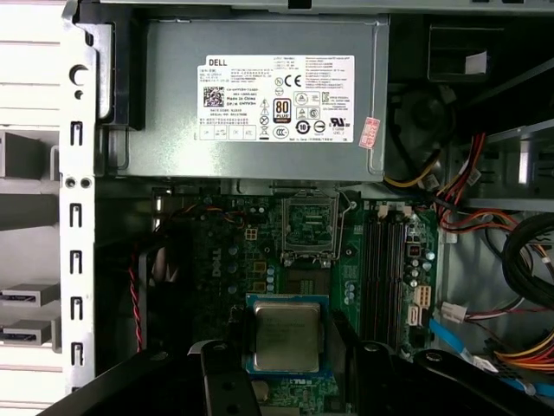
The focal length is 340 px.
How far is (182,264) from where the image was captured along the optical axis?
0.256 meters

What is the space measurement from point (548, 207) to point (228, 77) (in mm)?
195

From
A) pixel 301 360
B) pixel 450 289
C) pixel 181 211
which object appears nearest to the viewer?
pixel 301 360

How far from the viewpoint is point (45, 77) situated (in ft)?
1.078

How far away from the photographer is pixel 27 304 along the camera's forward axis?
310mm

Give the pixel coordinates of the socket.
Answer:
(309, 223)

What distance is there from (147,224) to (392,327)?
9.10 inches

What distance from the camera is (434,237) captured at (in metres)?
0.314

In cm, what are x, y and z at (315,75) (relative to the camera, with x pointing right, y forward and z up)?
(2.0, 16.8, 6.8)

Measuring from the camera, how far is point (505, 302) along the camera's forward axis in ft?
1.084

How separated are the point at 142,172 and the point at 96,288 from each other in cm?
6.0

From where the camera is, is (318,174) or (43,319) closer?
(318,174)

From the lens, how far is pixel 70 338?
0.162m

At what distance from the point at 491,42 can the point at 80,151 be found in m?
0.206

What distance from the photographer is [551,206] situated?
19.5 centimetres

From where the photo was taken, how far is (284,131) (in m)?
0.170

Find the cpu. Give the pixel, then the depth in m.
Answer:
(286,336), 0.160 m

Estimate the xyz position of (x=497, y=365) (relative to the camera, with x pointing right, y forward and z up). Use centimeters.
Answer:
(20.3, 31.0, -13.8)

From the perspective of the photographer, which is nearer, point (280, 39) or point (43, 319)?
point (280, 39)
